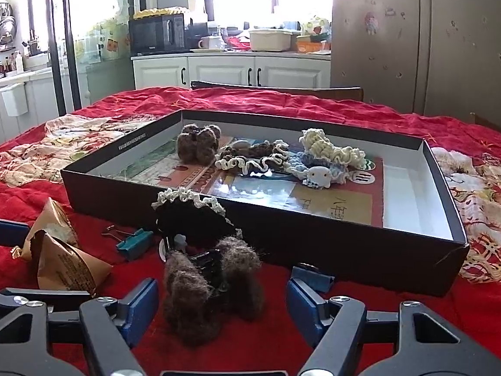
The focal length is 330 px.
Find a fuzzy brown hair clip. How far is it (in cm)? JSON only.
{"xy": [197, 144], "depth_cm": 33.4}
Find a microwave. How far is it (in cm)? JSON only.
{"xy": [154, 34], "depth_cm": 192.3}
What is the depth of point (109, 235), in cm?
24.2
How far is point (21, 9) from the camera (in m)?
2.754
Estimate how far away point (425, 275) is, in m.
0.163
